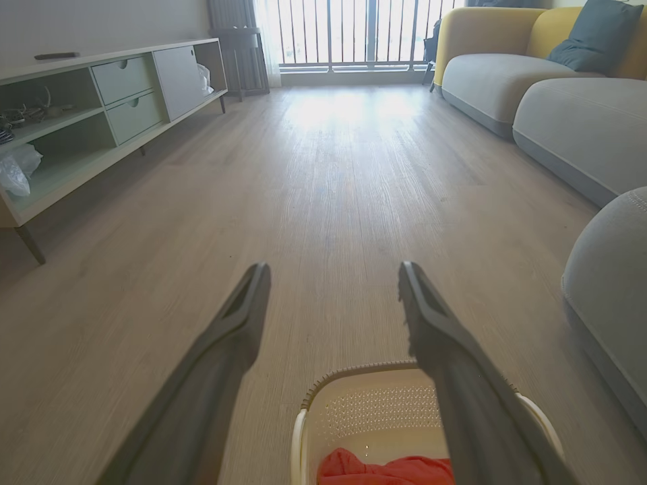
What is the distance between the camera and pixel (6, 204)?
0.83 m

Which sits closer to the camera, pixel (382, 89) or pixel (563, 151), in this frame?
Pixel (563, 151)

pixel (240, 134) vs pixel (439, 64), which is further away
Pixel (439, 64)

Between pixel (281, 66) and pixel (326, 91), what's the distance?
0.75 m

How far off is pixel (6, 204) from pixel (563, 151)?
1.74 m

